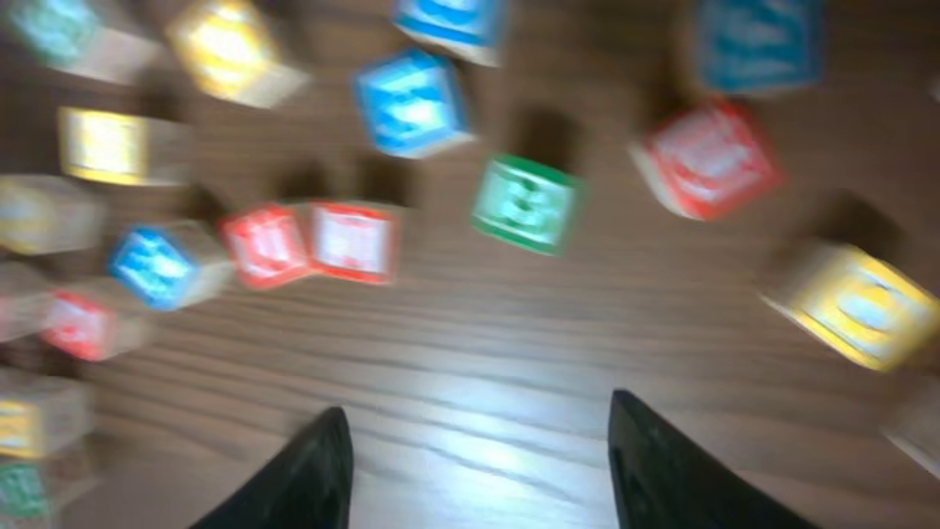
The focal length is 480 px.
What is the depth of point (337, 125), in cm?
21.6
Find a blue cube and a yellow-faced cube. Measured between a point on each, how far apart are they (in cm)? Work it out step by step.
Blue cube: pixel (461, 24), depth ≈ 16.8 cm
Yellow-faced cube: pixel (846, 296), depth ≈ 15.7 cm
Offset across the image ≈ 16.0 cm
Depth offset = 16.8 - 15.7 = 1.1 cm
Total distance = sqrt(offset across the image^2 + depth offset^2) = sqrt(16.0^2 + 1.1^2) = 16.0 cm
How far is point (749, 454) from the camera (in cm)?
20.2
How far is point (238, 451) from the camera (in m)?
0.258
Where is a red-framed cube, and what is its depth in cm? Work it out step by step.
Position in the image: (354, 227)
Edges: (310, 237), (398, 245)
Apparent size = sqrt((398 - 310)^2 + (245 - 237)^2) = 88 px
True size ≈ 3.8 cm
Distance from the camera = focal length * true size / apparent size = 480 * 3.8 / 88 = 20.7 cm
